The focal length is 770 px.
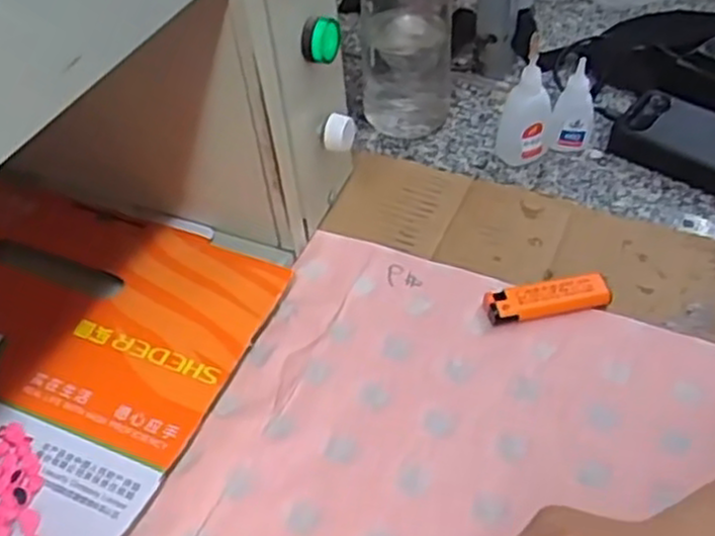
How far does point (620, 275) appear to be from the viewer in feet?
1.695

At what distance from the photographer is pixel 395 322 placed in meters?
0.510

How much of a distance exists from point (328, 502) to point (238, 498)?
50 mm

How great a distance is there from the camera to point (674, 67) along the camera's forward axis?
24.97 inches

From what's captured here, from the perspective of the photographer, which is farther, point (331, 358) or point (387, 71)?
point (387, 71)

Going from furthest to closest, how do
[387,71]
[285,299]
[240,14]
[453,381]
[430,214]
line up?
[387,71]
[430,214]
[285,299]
[453,381]
[240,14]

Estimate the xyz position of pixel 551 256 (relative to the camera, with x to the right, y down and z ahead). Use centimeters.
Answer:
(13.7, -0.8, 53.8)

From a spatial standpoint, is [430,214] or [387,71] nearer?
[430,214]

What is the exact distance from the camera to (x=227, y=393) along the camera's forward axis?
0.474 meters

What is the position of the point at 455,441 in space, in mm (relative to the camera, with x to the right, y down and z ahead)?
(57, 100, 440)

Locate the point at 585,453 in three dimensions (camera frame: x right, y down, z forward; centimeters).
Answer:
(12.8, 10.4, 42.8)

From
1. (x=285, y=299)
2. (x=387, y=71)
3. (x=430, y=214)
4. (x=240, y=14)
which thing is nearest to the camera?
(x=240, y=14)

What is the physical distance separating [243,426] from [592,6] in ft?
1.854

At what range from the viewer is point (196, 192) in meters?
0.535

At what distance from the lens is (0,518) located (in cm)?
40.6

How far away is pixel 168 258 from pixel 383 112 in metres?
0.244

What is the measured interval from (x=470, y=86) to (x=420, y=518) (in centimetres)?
42.3

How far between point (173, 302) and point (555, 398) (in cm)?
25.0

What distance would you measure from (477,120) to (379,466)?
0.345 metres

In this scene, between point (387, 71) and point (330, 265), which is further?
point (387, 71)

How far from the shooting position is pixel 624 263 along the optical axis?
0.525 m

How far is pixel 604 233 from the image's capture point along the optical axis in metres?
0.551

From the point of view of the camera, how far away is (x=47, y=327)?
51.0cm
